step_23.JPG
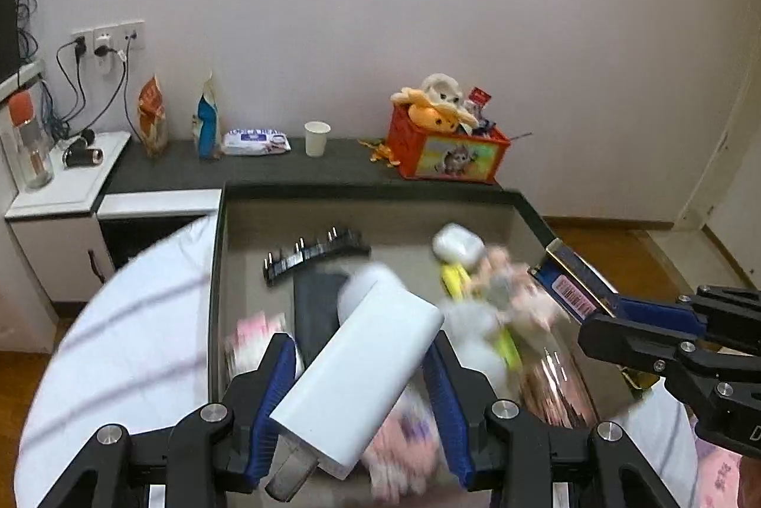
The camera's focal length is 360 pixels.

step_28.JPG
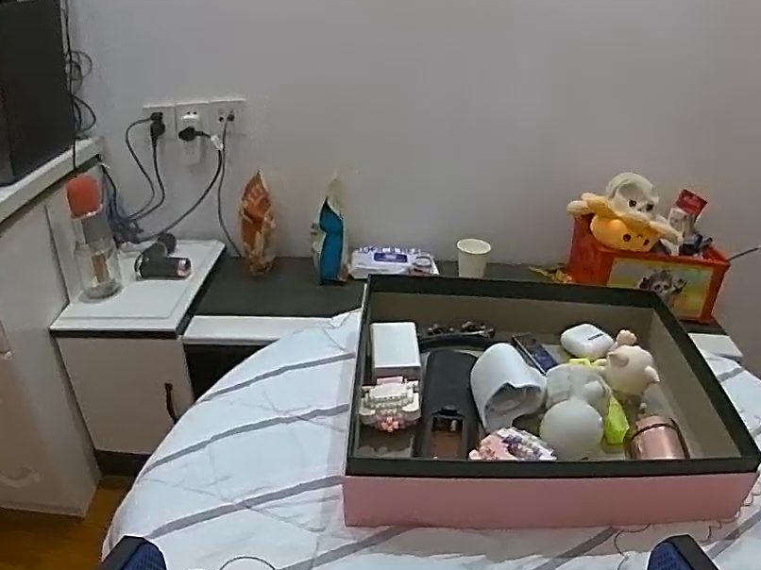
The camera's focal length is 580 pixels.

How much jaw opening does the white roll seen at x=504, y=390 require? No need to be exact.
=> 53 millimetres
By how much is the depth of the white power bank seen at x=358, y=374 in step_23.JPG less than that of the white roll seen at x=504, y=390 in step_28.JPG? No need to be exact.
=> 349 millimetres
